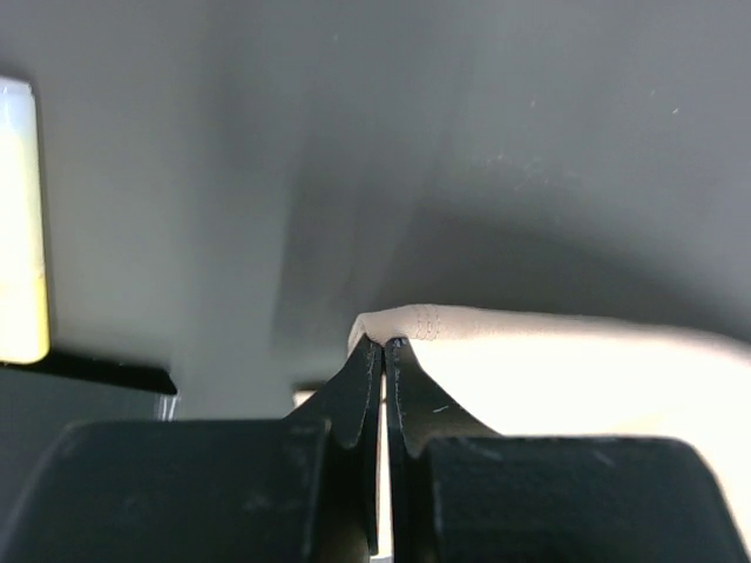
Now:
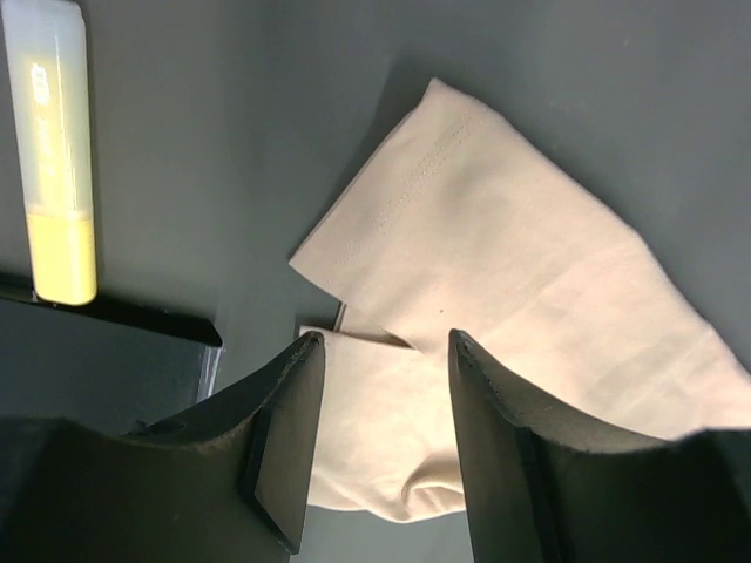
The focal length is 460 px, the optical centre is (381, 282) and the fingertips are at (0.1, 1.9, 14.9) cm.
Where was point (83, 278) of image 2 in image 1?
[35, 336]
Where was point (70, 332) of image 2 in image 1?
[17, 392]
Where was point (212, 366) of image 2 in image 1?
[168, 415]
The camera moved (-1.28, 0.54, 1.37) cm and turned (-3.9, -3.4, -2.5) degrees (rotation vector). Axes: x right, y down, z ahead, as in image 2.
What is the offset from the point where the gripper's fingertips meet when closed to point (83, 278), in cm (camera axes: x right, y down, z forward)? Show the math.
Same point in image 1: (35, 336)
Lens distortion: small, but there's too little parallax to triangulate reliably
Estimated depth ≈ 19.6 cm
Right of the camera ≈ -12.9 cm
Down from the camera ≈ -0.2 cm
Offset = (right, down, depth) - fingertips = (-12.9, -0.2, 19.6) - (0.1, 1.9, 14.9) = (-13.0, -2.1, 4.7) cm
Would closing now pinch that exact spot? no
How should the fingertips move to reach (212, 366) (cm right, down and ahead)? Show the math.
Same point in image 1: (168, 415)
Lens distortion: small, but there's too little parallax to triangulate reliably
Estimated depth ≈ 22.0 cm
Right of the camera = (x - centre x) · depth / focal length = (212 - 381) · 22.0 / 460 = -8.1 cm
Down from the camera = (y - centre y) · depth / focal length = (366 - 282) · 22.0 / 460 = 4.0 cm
Offset = (right, down, depth) - fingertips = (-8.1, 4.0, 22.0) - (0.1, 1.9, 14.9) = (-8.2, 2.1, 7.1) cm
Would closing now pinch that exact spot? no
